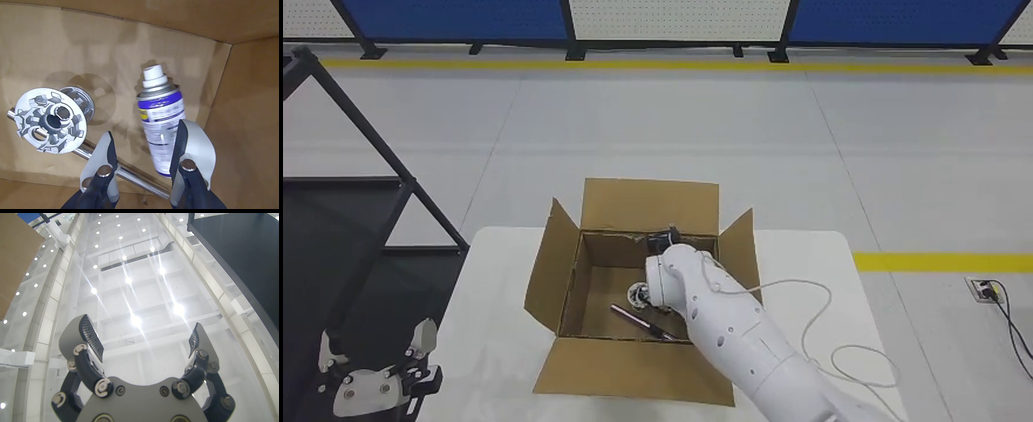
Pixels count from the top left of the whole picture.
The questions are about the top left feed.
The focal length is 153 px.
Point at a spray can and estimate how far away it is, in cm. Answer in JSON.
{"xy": [159, 107], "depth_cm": 14.1}
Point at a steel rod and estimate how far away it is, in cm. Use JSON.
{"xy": [136, 176], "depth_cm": 20.9}
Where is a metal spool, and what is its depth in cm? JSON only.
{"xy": [49, 120], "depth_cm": 13.3}
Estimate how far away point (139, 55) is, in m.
0.155
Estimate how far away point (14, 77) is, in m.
0.154
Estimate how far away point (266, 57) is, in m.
0.116
